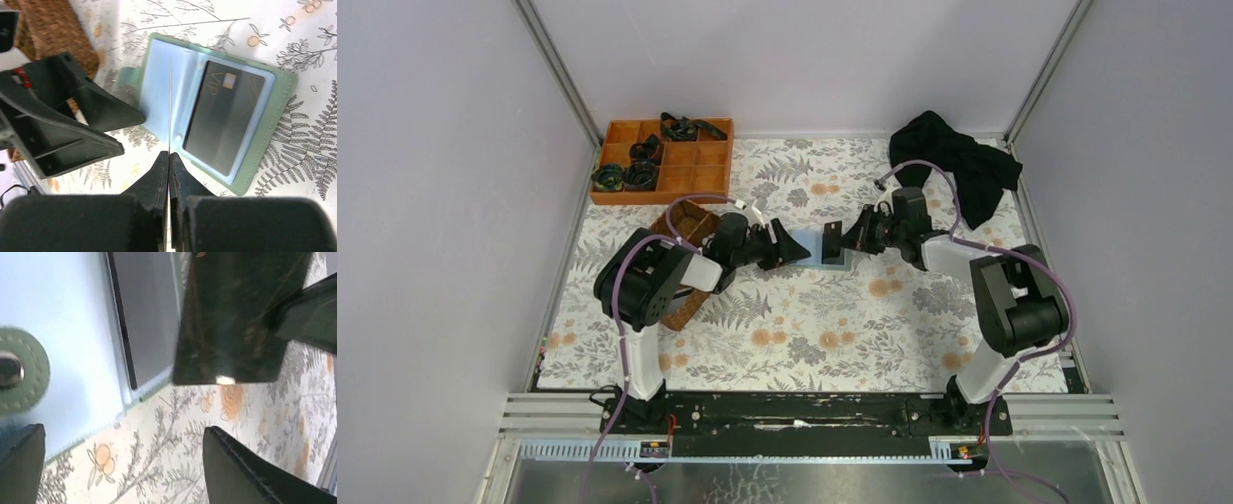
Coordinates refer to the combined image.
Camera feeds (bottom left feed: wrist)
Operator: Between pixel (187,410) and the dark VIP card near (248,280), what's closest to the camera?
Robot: Going with the dark VIP card near (248,280).
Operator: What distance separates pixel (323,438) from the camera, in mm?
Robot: Its depth is about 605 millimeters.
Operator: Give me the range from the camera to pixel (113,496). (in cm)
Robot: 20.0 centimeters from the camera.
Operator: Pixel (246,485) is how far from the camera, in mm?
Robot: The depth is 94 millimeters.
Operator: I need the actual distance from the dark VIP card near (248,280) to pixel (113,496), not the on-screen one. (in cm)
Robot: About 11.5 centimeters apart.
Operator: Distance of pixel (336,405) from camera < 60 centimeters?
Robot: No
